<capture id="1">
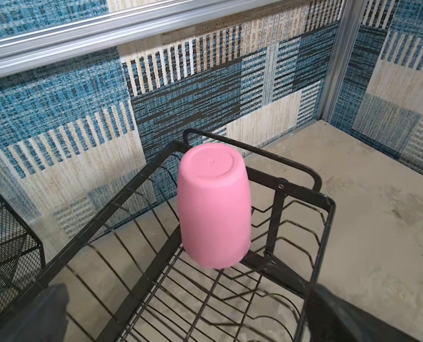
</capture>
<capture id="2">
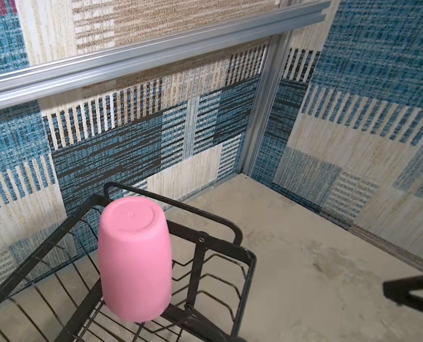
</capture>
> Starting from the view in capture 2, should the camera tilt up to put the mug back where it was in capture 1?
no
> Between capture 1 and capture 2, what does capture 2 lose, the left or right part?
left
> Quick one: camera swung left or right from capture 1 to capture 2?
right
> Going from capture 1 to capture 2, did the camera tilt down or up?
up
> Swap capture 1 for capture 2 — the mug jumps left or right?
left
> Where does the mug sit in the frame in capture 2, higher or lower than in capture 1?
lower
